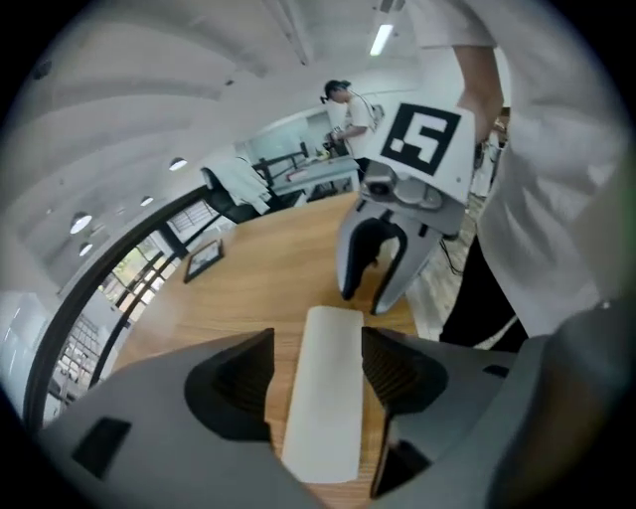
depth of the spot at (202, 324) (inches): 9.2
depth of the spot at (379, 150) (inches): 4.3
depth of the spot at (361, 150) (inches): 46.4
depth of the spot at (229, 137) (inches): 137.3
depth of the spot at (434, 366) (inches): 1.5
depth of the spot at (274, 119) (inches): 132.8
